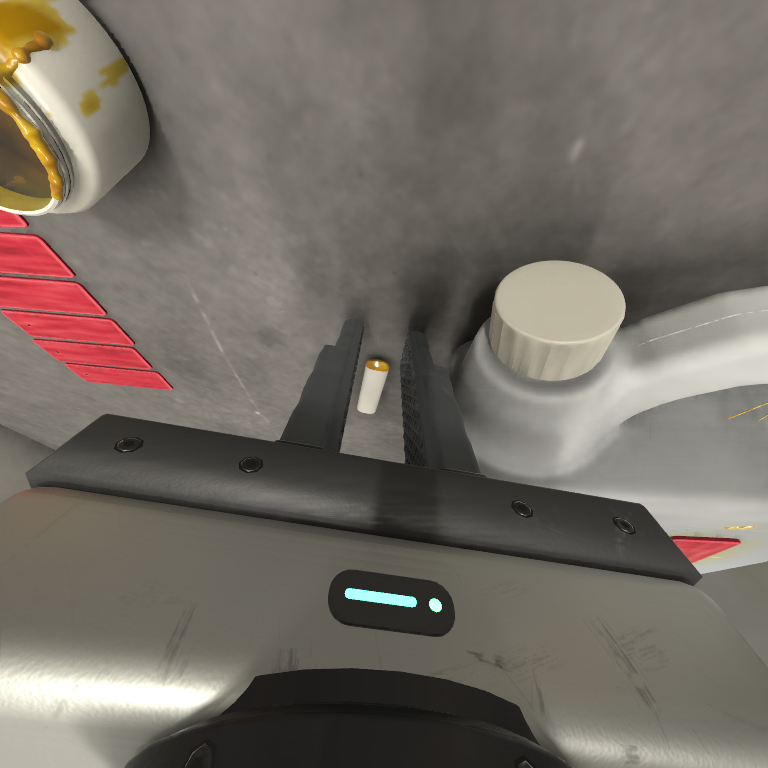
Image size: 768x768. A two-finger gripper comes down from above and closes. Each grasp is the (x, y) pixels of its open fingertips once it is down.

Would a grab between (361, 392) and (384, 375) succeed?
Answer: No

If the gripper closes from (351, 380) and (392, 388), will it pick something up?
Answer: Yes

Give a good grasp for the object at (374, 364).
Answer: [[348, 378], [397, 387]]

